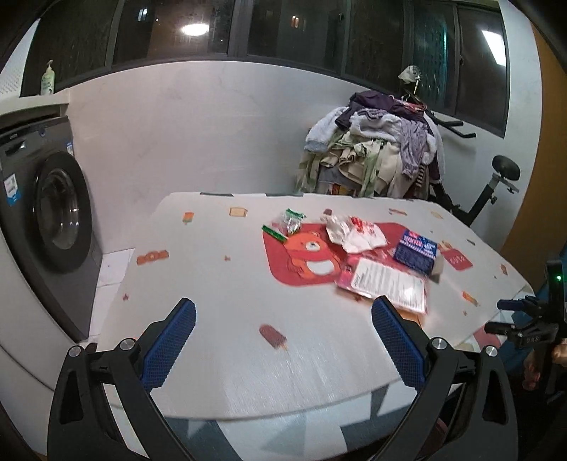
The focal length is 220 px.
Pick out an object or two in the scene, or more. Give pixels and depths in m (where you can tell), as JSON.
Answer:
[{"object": "blue box", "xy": [415, 251], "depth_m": 0.355}, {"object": "patterned table", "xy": [219, 284], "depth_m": 0.305}, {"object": "exercise bike", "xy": [482, 201]}, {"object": "small green wrapper", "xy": [288, 222], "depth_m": 0.450}, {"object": "soap bottle", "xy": [47, 79]}, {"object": "washing machine", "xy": [42, 220]}]

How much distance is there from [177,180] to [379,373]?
1135 millimetres

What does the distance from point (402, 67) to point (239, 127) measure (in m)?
1.647

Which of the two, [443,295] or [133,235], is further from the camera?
[133,235]

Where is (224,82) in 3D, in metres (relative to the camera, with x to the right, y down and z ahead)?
(-0.277, -0.745, 0.845)

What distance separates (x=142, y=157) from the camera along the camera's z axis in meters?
0.860

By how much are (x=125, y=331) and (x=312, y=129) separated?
1.207 m

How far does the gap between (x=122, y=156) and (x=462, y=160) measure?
6.837 feet

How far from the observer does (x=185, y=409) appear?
0.151 meters

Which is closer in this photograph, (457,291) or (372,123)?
(457,291)

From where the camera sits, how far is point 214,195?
0.557 metres

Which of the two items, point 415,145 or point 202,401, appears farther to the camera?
point 415,145

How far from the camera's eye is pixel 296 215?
46.6 centimetres

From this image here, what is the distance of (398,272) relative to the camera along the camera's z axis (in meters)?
0.341

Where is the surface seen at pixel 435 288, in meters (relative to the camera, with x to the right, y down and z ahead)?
(0.286, 0.099, 0.324)

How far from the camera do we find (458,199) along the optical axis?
3.819 ft

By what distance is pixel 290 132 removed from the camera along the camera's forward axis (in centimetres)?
114.2

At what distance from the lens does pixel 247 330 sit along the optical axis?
9.70 inches
